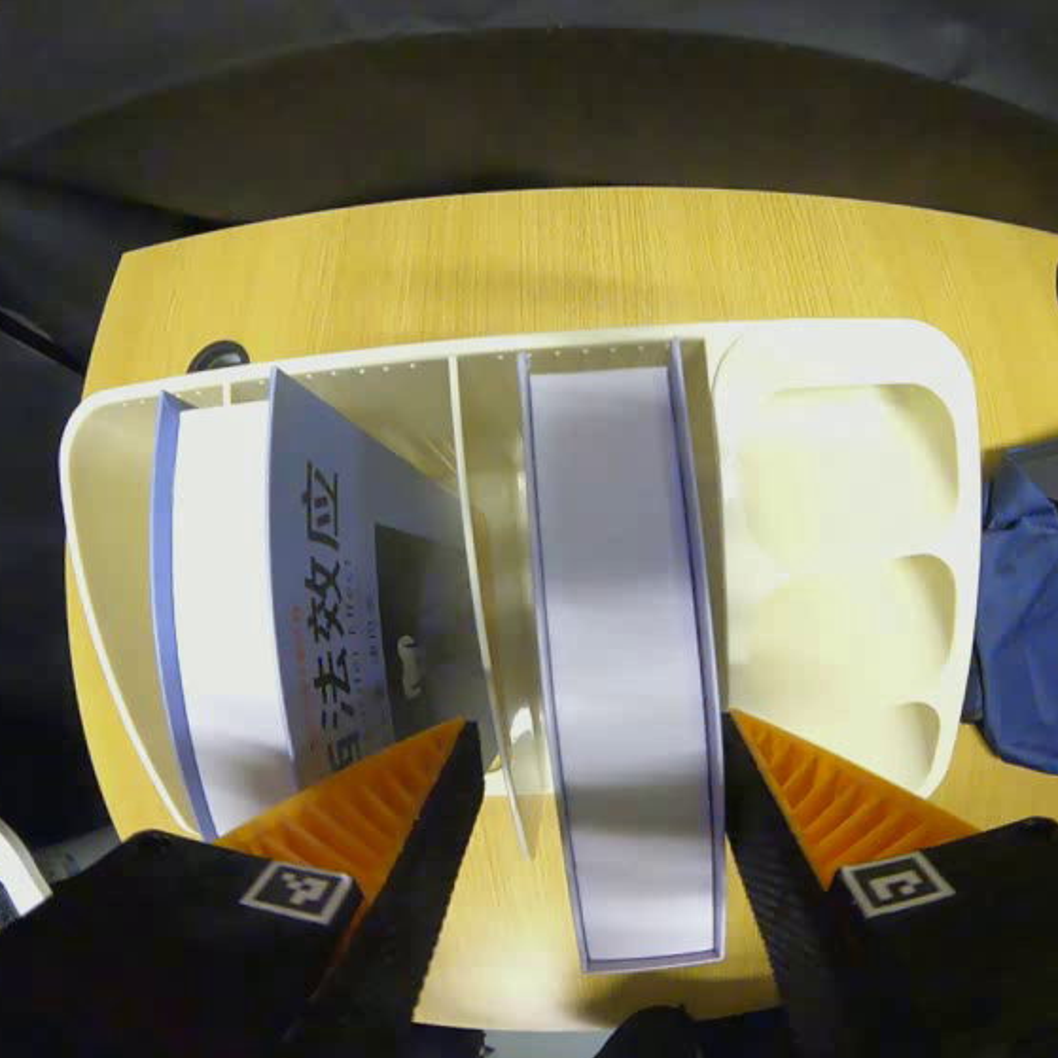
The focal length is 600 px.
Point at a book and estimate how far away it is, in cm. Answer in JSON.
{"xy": [619, 564], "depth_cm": 12.6}
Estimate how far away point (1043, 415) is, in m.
0.393
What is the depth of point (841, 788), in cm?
9.8
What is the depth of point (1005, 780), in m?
0.334
